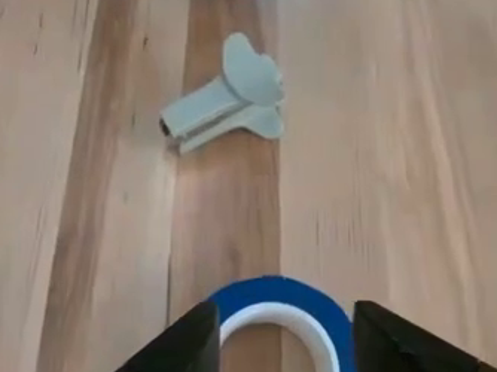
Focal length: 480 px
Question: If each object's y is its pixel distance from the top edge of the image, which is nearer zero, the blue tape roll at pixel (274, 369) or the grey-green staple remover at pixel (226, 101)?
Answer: the grey-green staple remover

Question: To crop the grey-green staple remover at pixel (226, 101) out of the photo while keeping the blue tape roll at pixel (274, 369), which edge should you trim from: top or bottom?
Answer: top

